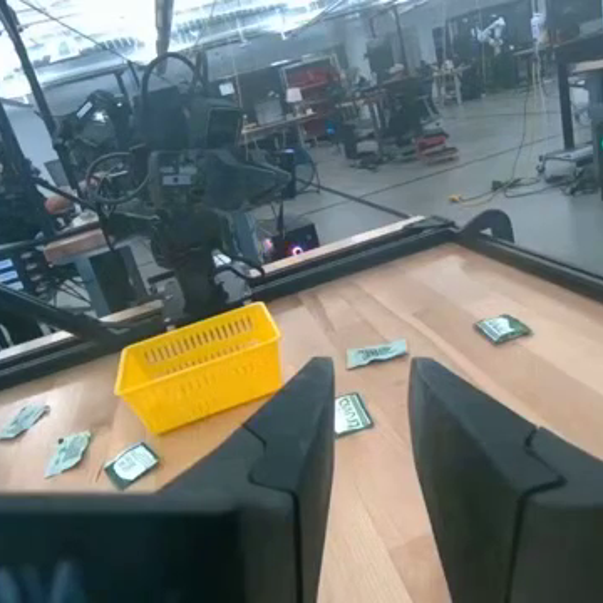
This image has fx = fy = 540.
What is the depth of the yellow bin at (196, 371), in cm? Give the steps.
True span: about 14.4 cm
Edges: (122, 397), (279, 342)
Apparent span = sqrt((279 - 122)^2 + (397 - 342)^2) = 166 px
Depth = focal length * true span / apparent span = 540 * 14.4 / 166 = 46.8 cm
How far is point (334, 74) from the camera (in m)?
4.20
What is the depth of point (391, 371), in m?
0.50
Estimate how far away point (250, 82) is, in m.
4.11
